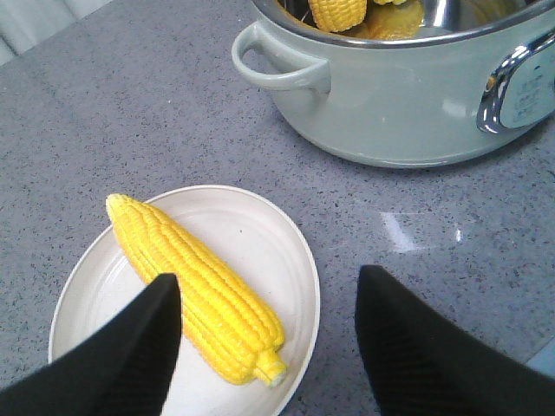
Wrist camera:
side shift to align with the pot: Right: 11 centimeters.
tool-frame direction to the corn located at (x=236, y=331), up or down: Down.
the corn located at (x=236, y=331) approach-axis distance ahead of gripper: 11 centimeters.
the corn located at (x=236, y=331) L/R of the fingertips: Left.
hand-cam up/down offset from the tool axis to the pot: Up: 3 centimeters.
